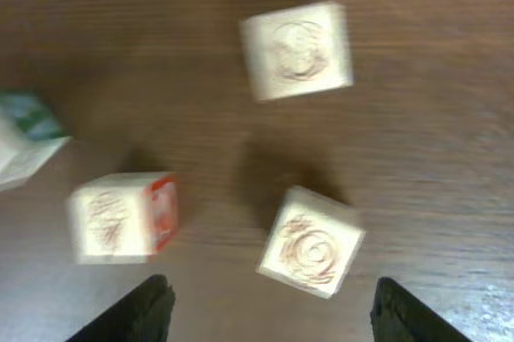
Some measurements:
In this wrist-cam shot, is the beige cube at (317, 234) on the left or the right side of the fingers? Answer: right
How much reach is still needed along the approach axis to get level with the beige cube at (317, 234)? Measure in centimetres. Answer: ~4.6 cm
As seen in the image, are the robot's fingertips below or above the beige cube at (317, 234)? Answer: below
